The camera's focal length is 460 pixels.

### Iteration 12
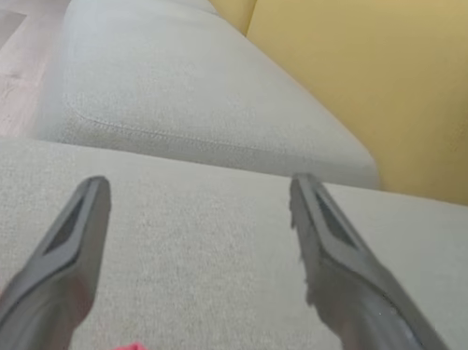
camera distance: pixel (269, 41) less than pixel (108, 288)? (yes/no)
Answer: No

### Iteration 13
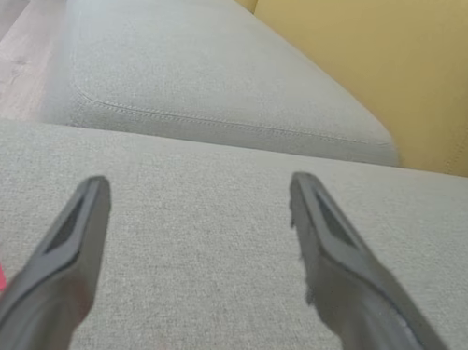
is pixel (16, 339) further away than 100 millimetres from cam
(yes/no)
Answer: No
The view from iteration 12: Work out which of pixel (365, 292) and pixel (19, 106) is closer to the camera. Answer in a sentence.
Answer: Pixel (365, 292) is closer.
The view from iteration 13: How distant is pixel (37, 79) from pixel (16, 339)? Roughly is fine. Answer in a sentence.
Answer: It comes to 1428 millimetres.
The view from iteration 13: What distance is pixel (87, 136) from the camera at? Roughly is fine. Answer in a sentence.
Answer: It's roughly 417 millimetres from the lens.
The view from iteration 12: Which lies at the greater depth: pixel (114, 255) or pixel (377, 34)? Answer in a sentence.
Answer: Pixel (377, 34) is more distant.
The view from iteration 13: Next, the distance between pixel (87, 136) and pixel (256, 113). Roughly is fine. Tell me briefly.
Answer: roughly 303 millimetres
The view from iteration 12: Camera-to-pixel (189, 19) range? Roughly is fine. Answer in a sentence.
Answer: The depth is 1245 millimetres.
